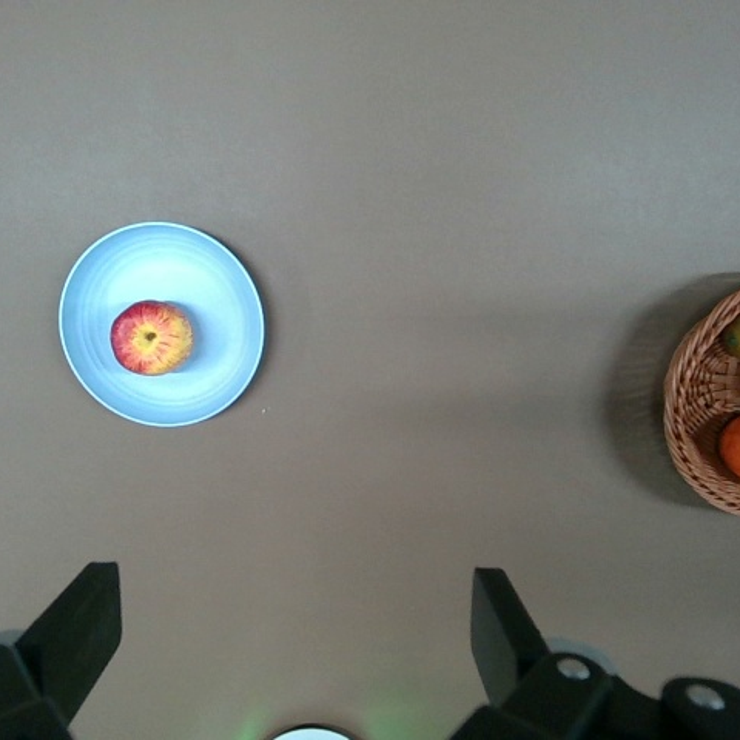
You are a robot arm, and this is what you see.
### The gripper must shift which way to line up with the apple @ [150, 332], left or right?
left

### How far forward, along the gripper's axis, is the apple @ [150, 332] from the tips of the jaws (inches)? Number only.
15.0

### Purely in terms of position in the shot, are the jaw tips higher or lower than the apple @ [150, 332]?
lower

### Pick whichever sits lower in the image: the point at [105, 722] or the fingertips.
the point at [105, 722]

